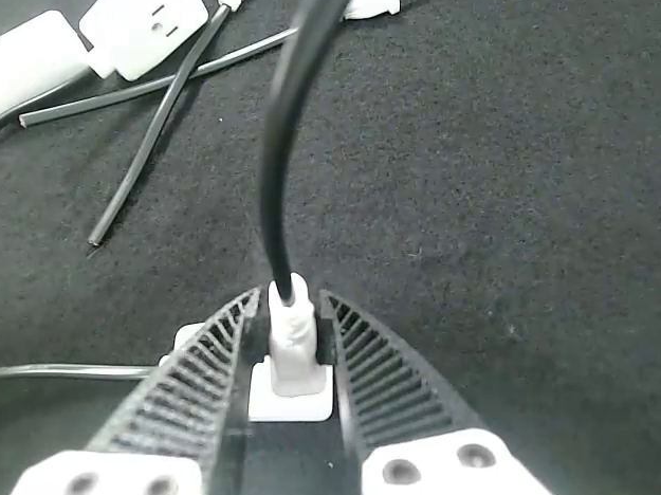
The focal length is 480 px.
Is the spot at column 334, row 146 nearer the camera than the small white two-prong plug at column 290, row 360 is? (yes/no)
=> No.
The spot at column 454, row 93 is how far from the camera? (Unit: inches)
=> 7.4 in.
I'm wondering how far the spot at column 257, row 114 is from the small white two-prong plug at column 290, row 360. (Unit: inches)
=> 4.4 in.
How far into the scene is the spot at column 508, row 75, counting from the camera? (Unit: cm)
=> 18.8 cm.
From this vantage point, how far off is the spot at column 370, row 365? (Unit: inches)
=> 4.0 in.
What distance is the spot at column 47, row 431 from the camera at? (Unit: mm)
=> 159 mm.
